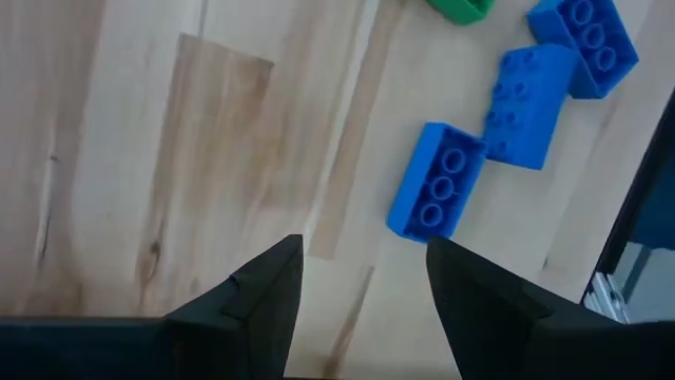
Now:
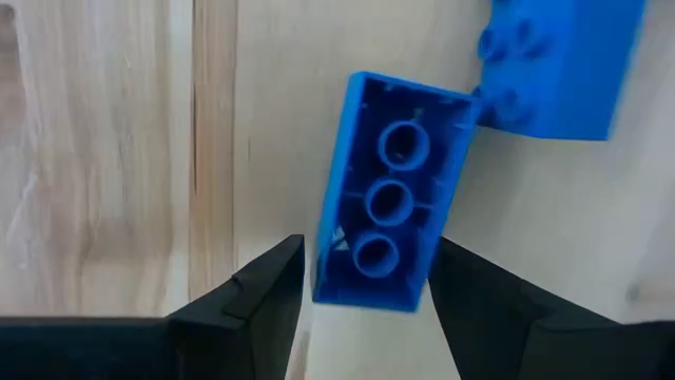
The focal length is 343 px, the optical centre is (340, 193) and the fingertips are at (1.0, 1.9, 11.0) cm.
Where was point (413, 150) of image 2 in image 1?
[457, 163]
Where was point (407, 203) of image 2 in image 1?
[450, 189]
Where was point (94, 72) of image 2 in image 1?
[300, 102]
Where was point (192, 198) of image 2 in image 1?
[332, 172]
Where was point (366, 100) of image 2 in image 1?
[443, 139]
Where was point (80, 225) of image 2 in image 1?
[266, 183]
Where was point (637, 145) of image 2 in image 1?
[555, 172]
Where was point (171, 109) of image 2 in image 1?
[333, 127]
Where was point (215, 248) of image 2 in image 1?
[337, 203]
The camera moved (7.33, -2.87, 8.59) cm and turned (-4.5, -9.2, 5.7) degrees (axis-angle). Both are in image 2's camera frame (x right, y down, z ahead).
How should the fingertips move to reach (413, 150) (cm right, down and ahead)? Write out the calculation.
Same point in image 1: (457, 163)
Lens distortion: small
Corrected for the turn = (457, 163) rotated by (4.5, 9.2, -5.7) degrees = (519, 117)
Parallax in x = 519 - 413 = 106 px
Pixels from centre = 519 - 340 = 179 px
Depth = (focal length × move right - pixels from centre × move ahead) / parallax = (343 × 7.33 - 179 × 8.59) / 106 = (2514.19 - 1537.61) / 106 = 976.58 / 106 = 9.2 cm
Right of the camera = (x - centre x) × depth / focal length = (413 - 340) × 9.2 / 343 = 2.0 cm
Down from the camera = (y - centre y) × depth / focal length = (150 - 193) × 9.2 / 343 = -1.2 cm
From the fingertips = (right, down, depth) - fingertips = (2.0, -1.2, 9.2) - (1.0, 1.9, 11.0) = (1.0, -3.1, -1.8) cm
Is that point where the fingertips would close? no
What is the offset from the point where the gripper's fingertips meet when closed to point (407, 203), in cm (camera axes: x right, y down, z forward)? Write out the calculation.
Same point in image 1: (450, 189)
Lens distortion: small
Corrected for the turn = (450, 189) rotated by (4.5, 9.2, -5.7) degrees = (513, 146)
Parallax in x = 513 - 407 = 106 px
Pixels from centre = 513 - 340 = 173 px
Depth = (focal length × move right - pixels from centre × move ahead) / parallax = (343 × 7.33 - 173 × 8.59) / 106 = (2514.19 - 1486.07) / 106 = 1028.12 / 106 = 9.7 cm
Right of the camera = (x - centre x) × depth / focal length = (407 - 340) × 9.7 / 343 = 1.9 cm
Down from the camera = (y - centre y) × depth / focal length = (203 - 193) × 9.7 / 343 = 0.3 cm
From the fingertips = (right, down, depth) - fingertips = (1.9, 0.3, 9.7) - (1.0, 1.9, 11.0) = (0.9, -1.6, -1.3) cm
Is that point where the fingertips would close? no
